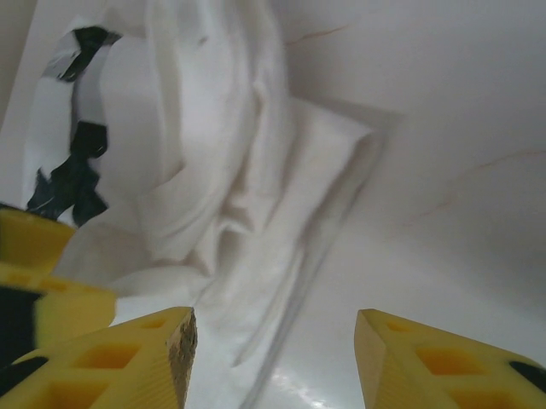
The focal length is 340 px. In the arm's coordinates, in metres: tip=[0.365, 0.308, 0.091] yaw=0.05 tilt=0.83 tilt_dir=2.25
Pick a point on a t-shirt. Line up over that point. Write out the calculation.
T-shirt: pixel (221, 170)
Going straight down, the gripper lands at: (362, 301)
Error right in the picture ≈ -0.056 m
Error up in the picture ≈ 0.062 m
Picture right, in the arm's axes = (cos(yaw), sin(yaw)) = (cos(0.05), sin(0.05)) = (0.999, 0.050)
Picture up, in the arm's axes = (-sin(yaw), cos(yaw)) = (-0.050, 0.999)
Move = error right · picture right + error up · picture up = -0.056 · (0.999, 0.050) + 0.062 · (-0.050, 0.999) = (-0.059, 0.059) m
Target = tip + move = (0.365, 0.308) + (-0.059, 0.059) = (0.306, 0.367) m
Length of the move = √((-0.059)² + 0.059²) = 0.083 m
Lined up already (within 0.02 m)? 0.083 ≥ 0.02, so no
